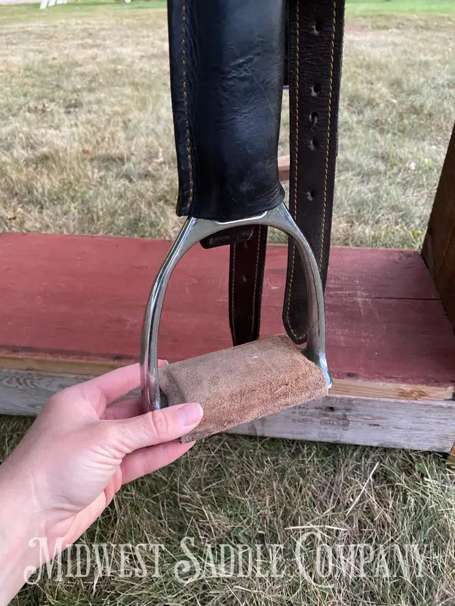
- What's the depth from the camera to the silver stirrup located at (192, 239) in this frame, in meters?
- 0.413 meters.
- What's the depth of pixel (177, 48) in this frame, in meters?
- 0.368 meters.
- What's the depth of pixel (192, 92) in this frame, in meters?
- 0.379 meters.
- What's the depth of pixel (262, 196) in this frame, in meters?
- 0.416 meters.
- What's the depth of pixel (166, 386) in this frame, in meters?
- 0.501 meters.
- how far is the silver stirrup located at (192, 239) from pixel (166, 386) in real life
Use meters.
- 0.143 meters.
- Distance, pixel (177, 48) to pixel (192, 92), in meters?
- 0.026 meters.
